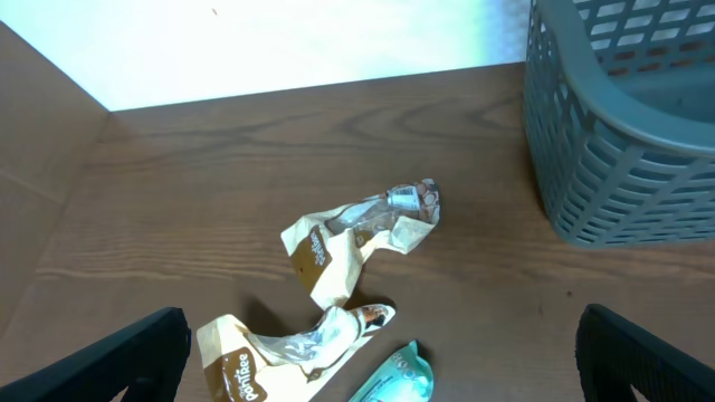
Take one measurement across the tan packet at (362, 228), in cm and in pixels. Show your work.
Physical size ≈ 21.8 cm
Edge pixels: (299, 278), (427, 179)
Apparent size = √((427 − 299)² + (278 − 179)²) = 162 px
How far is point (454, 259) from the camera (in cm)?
45.4
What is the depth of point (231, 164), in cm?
60.7
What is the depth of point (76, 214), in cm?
63.3
